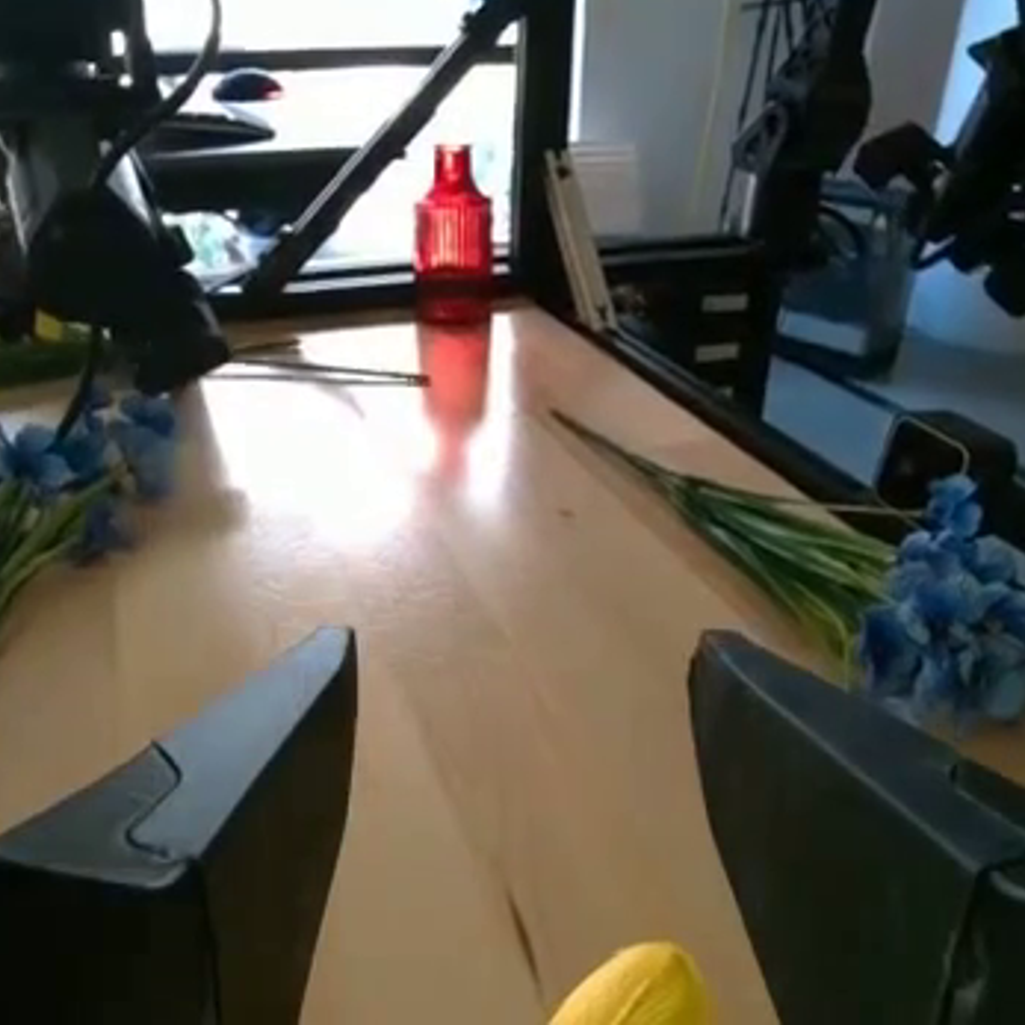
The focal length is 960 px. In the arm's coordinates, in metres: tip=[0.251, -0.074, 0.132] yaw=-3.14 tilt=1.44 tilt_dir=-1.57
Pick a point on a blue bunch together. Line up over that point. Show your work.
Blue bunch together: pixel (976, 642)
Going straight down, the gripper lands: below the picture
Error right in the picture ≈ 0.168 m
Error up in the picture ≈ 0.175 m
Picture right, in the arm's axes = (cos(yaw), sin(yaw)) = (cos(-3.14), sin(-3.14)) = (-1.000, -0.002)
Picture up, in the arm's axes = (-sin(yaw), cos(yaw)) = (0.002, -1.000)
Move = error right * picture right + error up * picture up = 0.168 * (-1.000, -0.002) + 0.175 * (0.002, -1.000) = (-0.168, -0.175) m
Goal = tip + move = (0.251, -0.074) + (-0.168, -0.175) = (0.083, -0.249) m
Length of the move = sqrt((-0.168)^2 + (-0.175)^2) = 0.243 m
Lined up before the move (within 0.02 m)? 0.243 >= 0.02, so no
